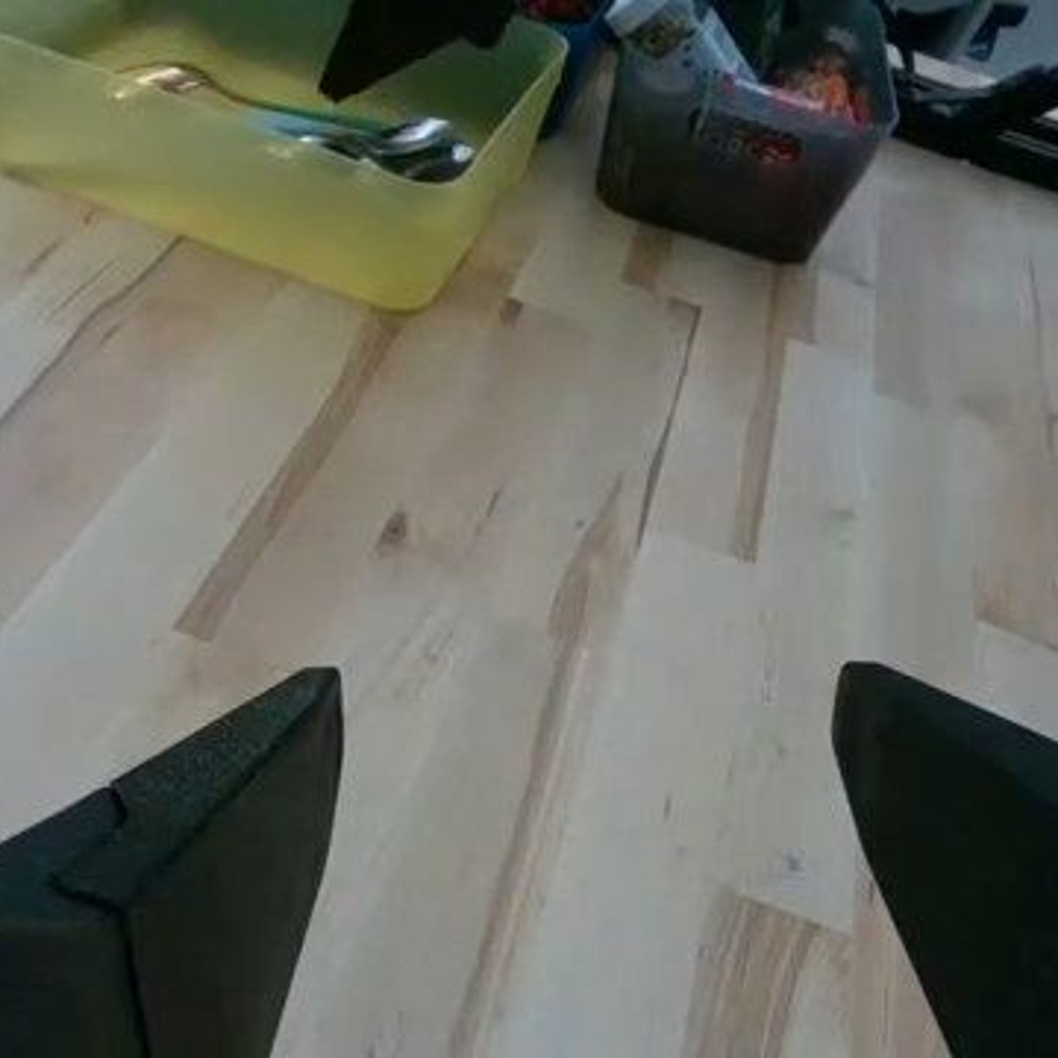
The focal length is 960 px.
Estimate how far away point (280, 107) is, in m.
0.510
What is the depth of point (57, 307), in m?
0.372
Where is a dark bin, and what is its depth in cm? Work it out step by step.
Location: (745, 177)
Edges: (615, 93), (878, 143)
Apparent size = sqrt((878 - 615)^2 + (143 - 93)^2) = 268 px
Actual size: about 12.9 cm
Distance from the camera = focal length * actual size / apparent size = 960 * 12.9 / 268 = 46.2 cm
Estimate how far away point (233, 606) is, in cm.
30.0
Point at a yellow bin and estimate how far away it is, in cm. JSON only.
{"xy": [163, 157], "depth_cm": 38.8}
